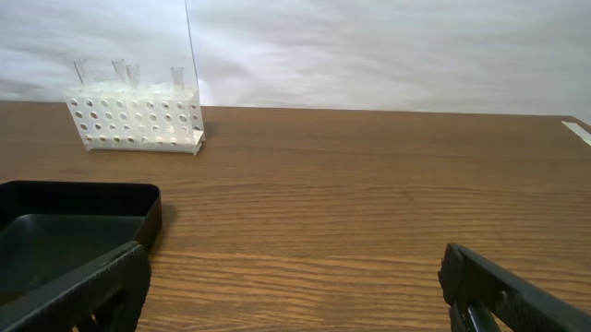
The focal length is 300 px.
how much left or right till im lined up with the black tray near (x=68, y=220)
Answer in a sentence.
The left/right displacement of the black tray near (x=68, y=220) relative to the tool tip is 0.26 meters left.

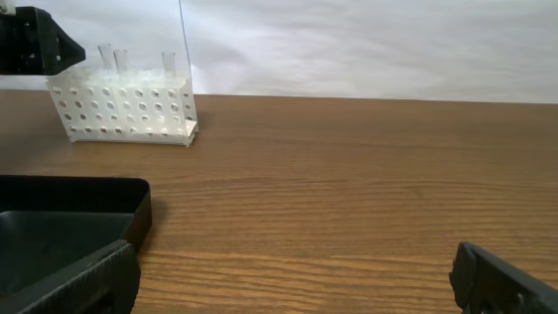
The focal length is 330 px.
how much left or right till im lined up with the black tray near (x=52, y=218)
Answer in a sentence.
The left/right displacement of the black tray near (x=52, y=218) relative to the tool tip is 0.26 meters left.

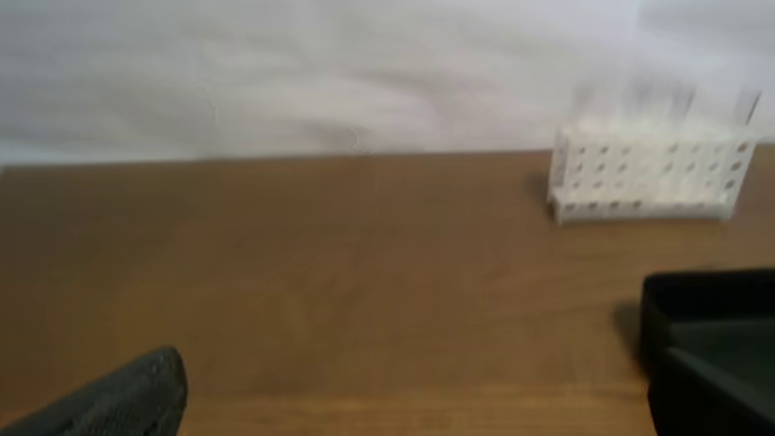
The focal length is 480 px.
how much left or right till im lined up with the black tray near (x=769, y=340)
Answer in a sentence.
The left/right displacement of the black tray near (x=769, y=340) relative to the tool tip is 0.24 meters right.

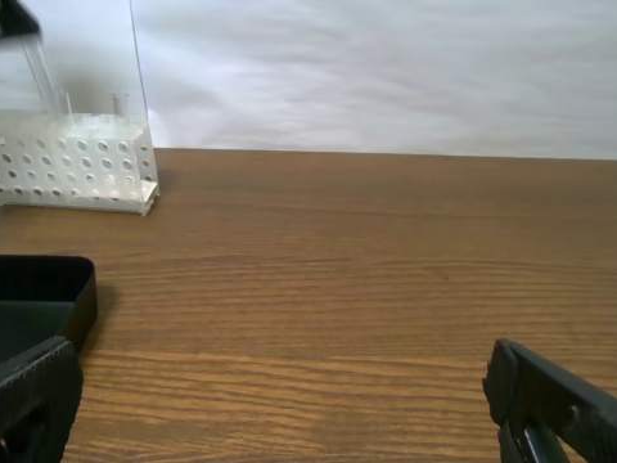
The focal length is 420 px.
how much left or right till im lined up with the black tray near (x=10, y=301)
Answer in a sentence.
The left/right displacement of the black tray near (x=10, y=301) relative to the tool tip is 0.23 meters left.

